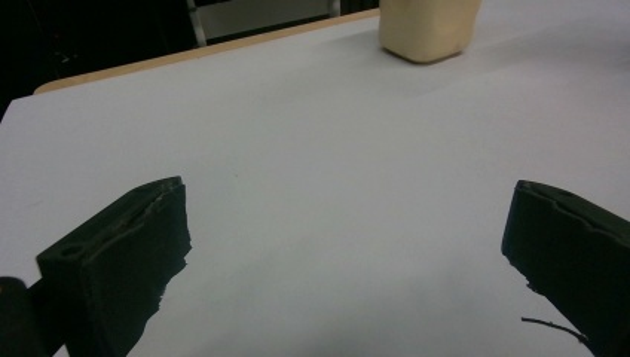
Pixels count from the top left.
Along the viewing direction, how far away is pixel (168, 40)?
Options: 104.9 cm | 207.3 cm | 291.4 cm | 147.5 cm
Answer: 147.5 cm
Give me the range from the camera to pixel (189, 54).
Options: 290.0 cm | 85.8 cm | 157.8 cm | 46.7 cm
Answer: 46.7 cm
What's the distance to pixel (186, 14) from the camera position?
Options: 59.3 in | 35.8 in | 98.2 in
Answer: 59.3 in
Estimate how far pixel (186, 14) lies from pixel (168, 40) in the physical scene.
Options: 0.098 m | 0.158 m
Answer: 0.158 m
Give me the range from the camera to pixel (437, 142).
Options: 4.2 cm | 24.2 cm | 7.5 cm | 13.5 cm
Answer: 24.2 cm
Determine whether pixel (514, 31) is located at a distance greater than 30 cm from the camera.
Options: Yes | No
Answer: Yes
